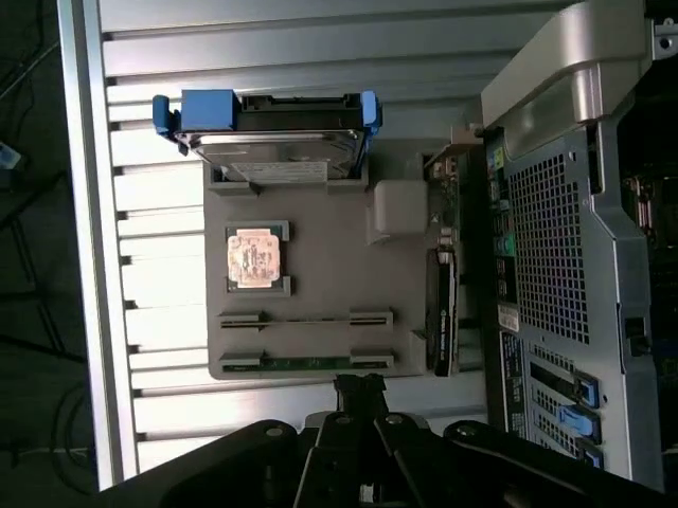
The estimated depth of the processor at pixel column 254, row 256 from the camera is 343 mm.
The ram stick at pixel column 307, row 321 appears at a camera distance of 350 mm.
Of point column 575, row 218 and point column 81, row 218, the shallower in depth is point column 575, row 218.
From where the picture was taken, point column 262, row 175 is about 299 mm away.
